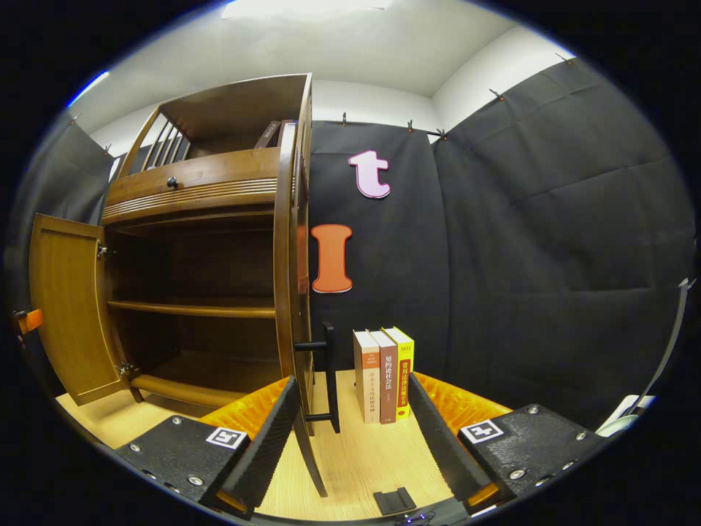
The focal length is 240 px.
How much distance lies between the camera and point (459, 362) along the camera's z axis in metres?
0.904

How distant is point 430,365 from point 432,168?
1145 millimetres

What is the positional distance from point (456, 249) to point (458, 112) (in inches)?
63.75

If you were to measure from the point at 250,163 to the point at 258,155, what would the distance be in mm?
27

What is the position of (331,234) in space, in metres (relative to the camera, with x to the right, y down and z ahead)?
(-0.081, -0.143, 1.009)

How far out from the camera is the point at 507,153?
2.269 ft

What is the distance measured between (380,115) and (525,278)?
1.964m

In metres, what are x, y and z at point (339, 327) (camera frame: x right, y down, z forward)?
(-0.049, 0.320, 0.982)

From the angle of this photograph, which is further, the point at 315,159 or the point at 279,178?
the point at 315,159

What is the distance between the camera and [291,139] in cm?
16.6

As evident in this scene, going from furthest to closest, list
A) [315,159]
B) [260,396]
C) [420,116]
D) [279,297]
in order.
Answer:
[420,116] → [315,159] → [279,297] → [260,396]

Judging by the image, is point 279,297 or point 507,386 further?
point 507,386

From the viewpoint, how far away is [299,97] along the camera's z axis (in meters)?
0.628

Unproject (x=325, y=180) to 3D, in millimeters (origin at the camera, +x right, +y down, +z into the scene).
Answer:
(-118, -440, 1034)

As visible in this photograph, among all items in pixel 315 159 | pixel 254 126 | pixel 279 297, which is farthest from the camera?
pixel 315 159

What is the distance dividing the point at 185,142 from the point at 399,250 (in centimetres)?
121.2

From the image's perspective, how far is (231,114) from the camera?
2.191ft

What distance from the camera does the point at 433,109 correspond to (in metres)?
1.845

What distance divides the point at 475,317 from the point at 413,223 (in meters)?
0.565

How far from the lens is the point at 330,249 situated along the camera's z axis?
1004mm

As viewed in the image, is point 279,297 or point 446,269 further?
point 446,269

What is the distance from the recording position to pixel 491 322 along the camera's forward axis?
0.779m

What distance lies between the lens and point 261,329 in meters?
0.829
